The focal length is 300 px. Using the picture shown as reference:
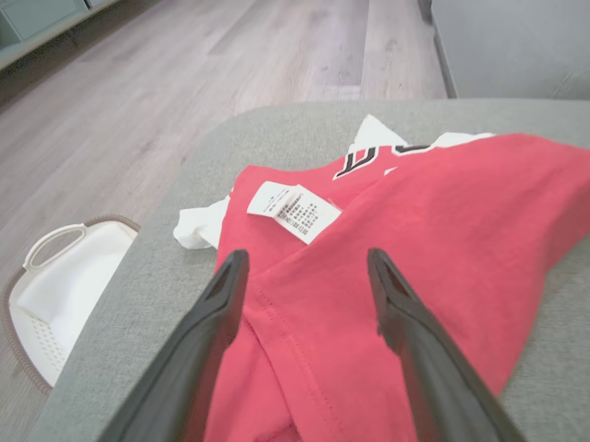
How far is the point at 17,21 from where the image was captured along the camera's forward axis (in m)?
1.30

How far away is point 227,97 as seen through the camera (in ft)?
3.78

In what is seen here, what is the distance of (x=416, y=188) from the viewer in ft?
0.52

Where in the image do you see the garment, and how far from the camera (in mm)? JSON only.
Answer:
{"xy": [404, 245], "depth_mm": 154}

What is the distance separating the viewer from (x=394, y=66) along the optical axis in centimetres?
117.5

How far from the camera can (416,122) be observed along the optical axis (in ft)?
0.98

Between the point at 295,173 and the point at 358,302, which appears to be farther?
the point at 295,173

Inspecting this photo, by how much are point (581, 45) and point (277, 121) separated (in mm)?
491

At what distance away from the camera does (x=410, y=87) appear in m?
1.06

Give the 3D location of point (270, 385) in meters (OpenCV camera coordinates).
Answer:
(-0.012, 0.082, 0.146)

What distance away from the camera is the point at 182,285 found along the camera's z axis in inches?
8.30

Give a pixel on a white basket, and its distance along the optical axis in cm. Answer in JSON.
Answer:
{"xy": [67, 283], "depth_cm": 57.2}

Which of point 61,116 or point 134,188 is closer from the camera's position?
point 134,188

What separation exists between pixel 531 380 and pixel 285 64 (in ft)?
4.52

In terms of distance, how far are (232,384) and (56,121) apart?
1.46 m

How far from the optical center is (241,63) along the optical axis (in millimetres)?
1343

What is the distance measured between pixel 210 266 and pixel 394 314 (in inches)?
6.31

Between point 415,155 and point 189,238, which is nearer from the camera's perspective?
point 415,155

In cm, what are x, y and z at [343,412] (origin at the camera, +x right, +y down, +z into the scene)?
(2.1, 8.3, 12.4)
